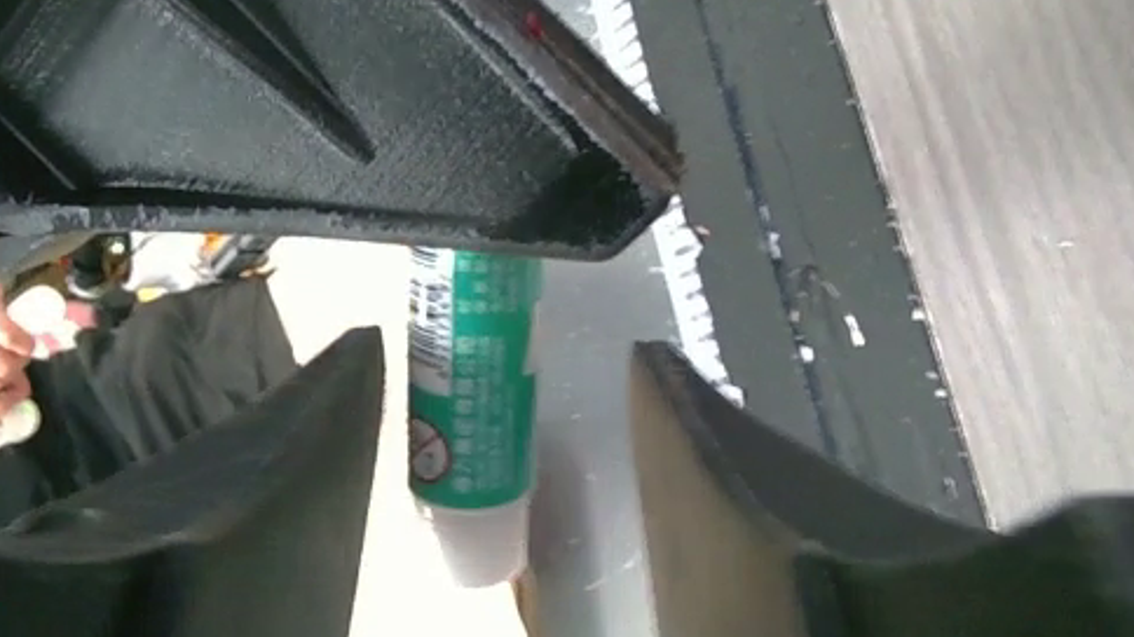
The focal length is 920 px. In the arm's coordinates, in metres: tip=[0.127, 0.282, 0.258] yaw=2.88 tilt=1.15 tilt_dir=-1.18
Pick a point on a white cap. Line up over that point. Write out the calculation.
White cap: at (483, 544)
Going straight down, the gripper lands at: (1119, 274)
Error right in the image ~ 0.015 m (as if seen from straight overhead; perspective puts the point's pixel left of the landing spot)
Error up in the image ~ -0.024 m
Image right, in the arm's axes = (cos(yaw), sin(yaw)) = (cos(2.88), sin(2.88)) = (-0.966, 0.259)
Image up, in the arm's axes = (-sin(yaw), cos(yaw)) = (-0.259, -0.966)
Move = error right * image right + error up * image up = 0.015 * (-0.966, 0.259) + (-0.024) * (-0.259, -0.966) = (-0.008, 0.027) m
Target = tip + move = (0.127, 0.282) + (-0.008, 0.027) = (0.119, 0.309) m
Distance to move = sqrt((-0.008)**2 + 0.027**2) = 0.028 m
Lined up before the move (within 0.02 m)? 0.028 >= 0.02, so no
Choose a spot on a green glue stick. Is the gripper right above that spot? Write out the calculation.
Green glue stick: at (474, 303)
Going straight down, the gripper lands at: (1119, 274)
Error right in the image ~ 0.019 m (as if seen from straight overhead; perspective puts the point's pixel left of the landing spot)
Error up in the image ~ 0.012 m (as if seen from straight overhead; perspective puts the point's pixel below the landing spot)
Image right, in the arm's axes = (cos(yaw), sin(yaw)) = (cos(2.88), sin(2.88)) = (-0.966, 0.259)
Image up, in the arm's axes = (-sin(yaw), cos(yaw)) = (-0.259, -0.966)
Move = error right * image right + error up * image up = 0.019 * (-0.966, 0.259) + 0.012 * (-0.259, -0.966) = (-0.021, -0.007) m
Target = tip + move = (0.127, 0.282) + (-0.021, -0.007) = (0.106, 0.275) m
Distance to move = sqrt((-0.021)**2 + (-0.007)**2) = 0.022 m
Lined up (within 0.02 m)? 0.022 >= 0.02, so no
